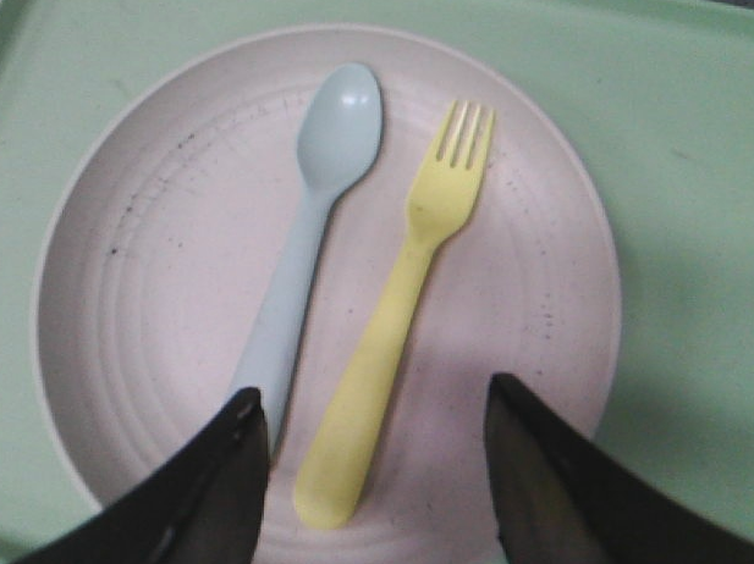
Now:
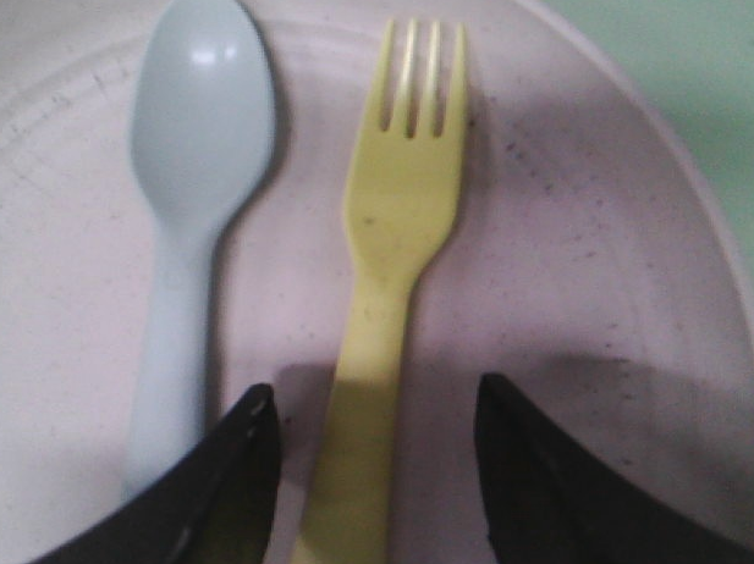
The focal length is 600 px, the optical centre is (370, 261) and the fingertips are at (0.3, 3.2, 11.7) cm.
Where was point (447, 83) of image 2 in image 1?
[479, 140]
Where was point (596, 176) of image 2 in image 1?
[554, 207]
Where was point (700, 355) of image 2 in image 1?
[588, 316]
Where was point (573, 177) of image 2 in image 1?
[542, 207]
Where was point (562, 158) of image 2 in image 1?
[537, 194]
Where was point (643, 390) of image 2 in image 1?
[556, 334]
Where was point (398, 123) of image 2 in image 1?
[447, 157]
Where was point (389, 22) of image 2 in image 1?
[453, 100]
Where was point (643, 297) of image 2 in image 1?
[566, 281]
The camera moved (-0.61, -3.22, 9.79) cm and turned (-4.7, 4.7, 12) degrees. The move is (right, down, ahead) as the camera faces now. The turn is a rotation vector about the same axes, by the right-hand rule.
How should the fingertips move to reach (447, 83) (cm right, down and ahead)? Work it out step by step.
Match in image 1: (479, 140)
Lens distortion: small
With the camera's turn undone = (479, 140) rotated by (4.7, -4.7, -12) degrees = (398, 74)
Parallax in x = 398 - 447 = -49 px
Pixels from centre = 398 - 370 = 28 px
Depth = (focal length * move right - pixels from centre * move ahead) / parallax = (600 * (-0.61) - 28 * 9.79) / (-49) = (-366 - 274.12) / (-49) = -640.12 / (-49) = 13.1 cm
Right of the camera = (x - centre x) * depth / focal length = (447 - 370) * 13.1 / 600 = 1.7 cm
Down from the camera = (y - centre y) * depth / focal length = (83 - 261) * 13.1 / 600 = -3.9 cm
Offset = (right, down, depth) - fingertips = (1.7, -3.9, 13.1) - (0.3, 3.2, 11.7) = (1.4, -7.1, 1.4) cm
Would the fingertips close on that exact spot? no
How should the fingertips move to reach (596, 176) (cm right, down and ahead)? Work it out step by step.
Match in image 1: (554, 207)
Lens distortion: small
With the camera's turn undone = (554, 207) rotated by (4.7, -4.7, -12) degrees = (484, 127)
Parallax in x = 484 - 596 = -112 px
Pixels from centre = 484 - 370 = 114 px
Depth = (focal length * move right - pixels from centre * move ahead) / parallax = (600 * (-0.61) - 114 * 9.79) / (-112) = (-366 - 1116.06) / (-112) = -1482.06 / (-112) = 13.2 cm
Right of the camera = (x - centre x) * depth / focal length = (596 - 370) * 13.2 / 600 = 5.0 cm
Down from the camera = (y - centre y) * depth / focal length = (176 - 261) * 13.2 / 600 = -1.9 cm
Offset = (right, down, depth) - fingertips = (5.0, -1.9, 13.2) - (0.3, 3.2, 11.7) = (4.7, -5.1, 1.5) cm
Would the fingertips close on that exact spot? no
